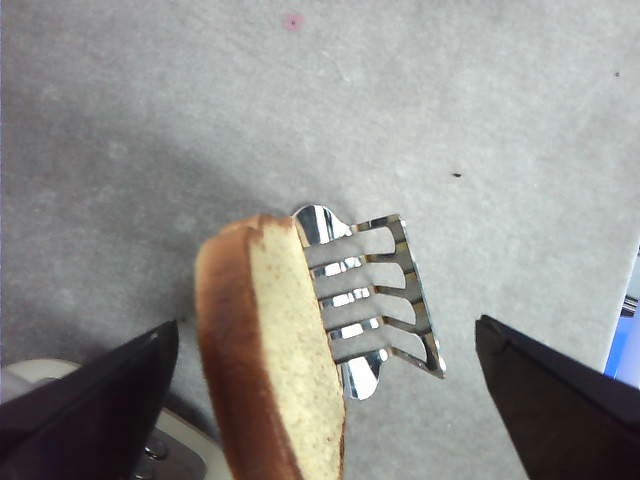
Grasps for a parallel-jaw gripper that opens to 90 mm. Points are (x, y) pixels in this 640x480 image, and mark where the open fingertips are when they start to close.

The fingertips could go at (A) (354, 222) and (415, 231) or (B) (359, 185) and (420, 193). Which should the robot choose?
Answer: A

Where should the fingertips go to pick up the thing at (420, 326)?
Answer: [[377, 299], [432, 275]]

